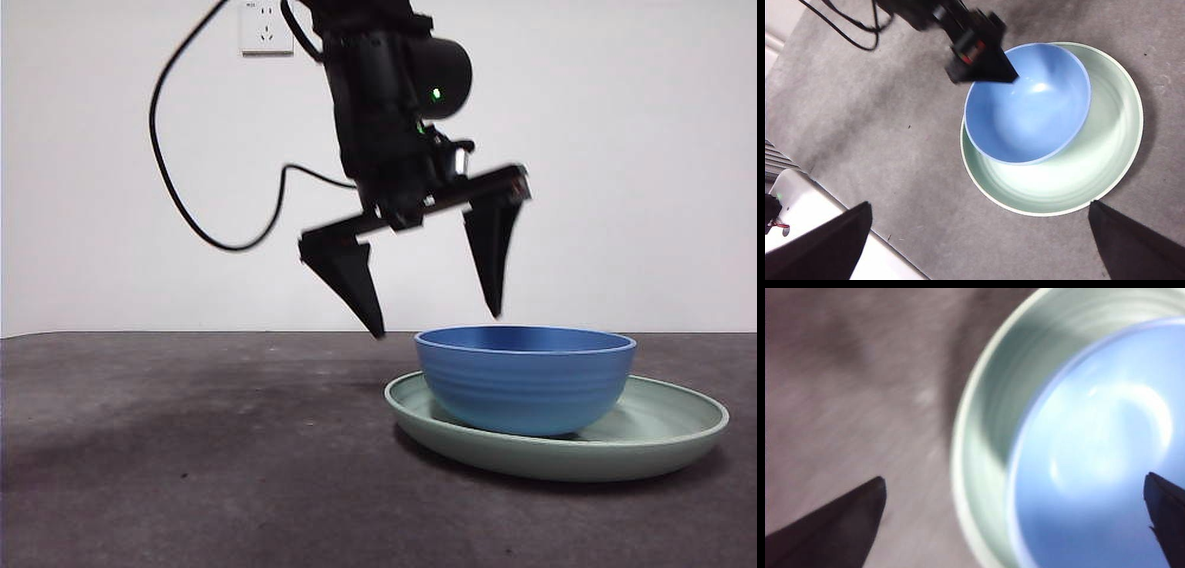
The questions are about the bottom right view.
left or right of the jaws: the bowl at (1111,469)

right

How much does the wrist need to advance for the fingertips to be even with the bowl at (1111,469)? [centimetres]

6.7

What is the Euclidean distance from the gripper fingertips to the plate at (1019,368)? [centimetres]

7.6

